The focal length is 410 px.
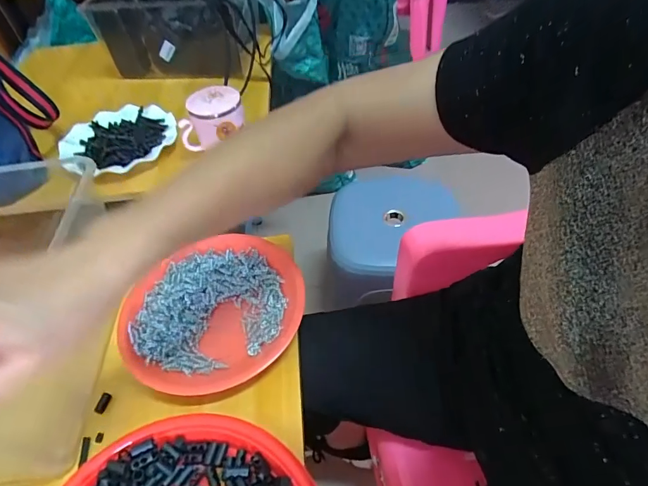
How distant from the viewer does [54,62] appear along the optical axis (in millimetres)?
1141

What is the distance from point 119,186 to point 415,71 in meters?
0.501

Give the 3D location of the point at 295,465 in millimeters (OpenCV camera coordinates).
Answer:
(-23, 180, 331)

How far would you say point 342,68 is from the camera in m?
1.154

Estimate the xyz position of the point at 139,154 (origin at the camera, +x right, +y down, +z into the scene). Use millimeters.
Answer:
(-290, -140, 641)

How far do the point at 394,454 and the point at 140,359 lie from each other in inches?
13.29

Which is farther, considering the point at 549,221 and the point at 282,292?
the point at 282,292

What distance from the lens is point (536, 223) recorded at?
0.907ft

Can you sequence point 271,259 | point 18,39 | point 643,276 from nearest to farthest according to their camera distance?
point 643,276 < point 271,259 < point 18,39

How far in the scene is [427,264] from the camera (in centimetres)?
49.3

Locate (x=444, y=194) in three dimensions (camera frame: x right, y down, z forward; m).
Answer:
(0.243, -0.098, 0.821)

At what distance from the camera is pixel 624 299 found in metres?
0.249

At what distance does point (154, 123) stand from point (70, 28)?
2.530 feet

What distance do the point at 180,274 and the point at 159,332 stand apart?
7.1cm

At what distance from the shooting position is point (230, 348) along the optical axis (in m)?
0.427

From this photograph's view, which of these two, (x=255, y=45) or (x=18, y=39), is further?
(x=18, y=39)

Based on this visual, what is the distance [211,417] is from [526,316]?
10.94 inches

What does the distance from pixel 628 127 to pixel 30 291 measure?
13.42 inches

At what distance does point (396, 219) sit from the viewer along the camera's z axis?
2.703ft

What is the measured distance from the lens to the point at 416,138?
12.70 inches

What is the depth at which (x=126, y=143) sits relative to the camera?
64.9 centimetres

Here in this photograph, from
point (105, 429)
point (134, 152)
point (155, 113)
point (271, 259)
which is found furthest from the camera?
point (155, 113)

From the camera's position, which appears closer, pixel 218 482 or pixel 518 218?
pixel 218 482
